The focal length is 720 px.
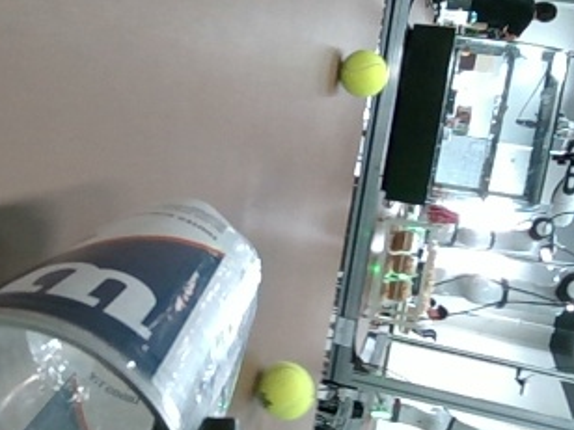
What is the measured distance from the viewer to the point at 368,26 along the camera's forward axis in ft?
4.064

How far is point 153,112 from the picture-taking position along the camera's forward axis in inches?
16.40

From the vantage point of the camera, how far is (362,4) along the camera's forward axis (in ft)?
3.757

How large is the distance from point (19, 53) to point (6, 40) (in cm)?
1.0

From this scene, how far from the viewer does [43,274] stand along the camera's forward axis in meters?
0.171

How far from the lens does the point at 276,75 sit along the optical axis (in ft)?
2.255

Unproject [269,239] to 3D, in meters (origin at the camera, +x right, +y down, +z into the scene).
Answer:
(-0.020, 0.026, 0.790)

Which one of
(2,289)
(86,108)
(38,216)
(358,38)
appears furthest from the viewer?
(358,38)

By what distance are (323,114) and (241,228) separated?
351 mm

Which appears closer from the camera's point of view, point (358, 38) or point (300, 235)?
point (300, 235)

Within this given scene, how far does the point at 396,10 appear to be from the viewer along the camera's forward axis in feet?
6.417

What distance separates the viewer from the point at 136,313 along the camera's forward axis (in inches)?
6.30

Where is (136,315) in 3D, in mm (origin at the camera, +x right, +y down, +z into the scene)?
(-34, 22, 159)

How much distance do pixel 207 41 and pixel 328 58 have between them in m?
0.475

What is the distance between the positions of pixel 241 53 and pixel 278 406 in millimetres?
457

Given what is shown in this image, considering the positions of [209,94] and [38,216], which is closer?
[38,216]

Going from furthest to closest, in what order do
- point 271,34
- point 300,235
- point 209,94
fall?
point 300,235 → point 271,34 → point 209,94

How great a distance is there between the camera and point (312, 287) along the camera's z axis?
1151mm

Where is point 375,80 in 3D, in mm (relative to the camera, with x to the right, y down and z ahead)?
(122, -188, 1021)

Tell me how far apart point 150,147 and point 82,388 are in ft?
0.728

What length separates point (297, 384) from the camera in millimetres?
854

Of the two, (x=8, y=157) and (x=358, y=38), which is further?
(x=358, y=38)

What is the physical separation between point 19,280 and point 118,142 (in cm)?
21.8
